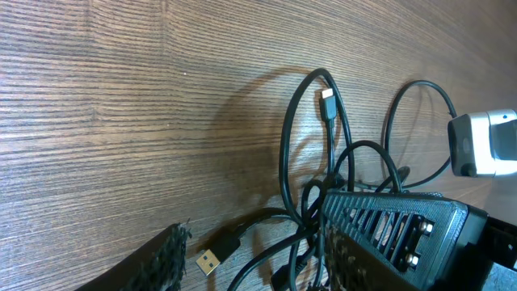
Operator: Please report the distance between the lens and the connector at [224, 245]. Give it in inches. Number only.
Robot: 7.2
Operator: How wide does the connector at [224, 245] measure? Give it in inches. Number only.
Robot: 0.6
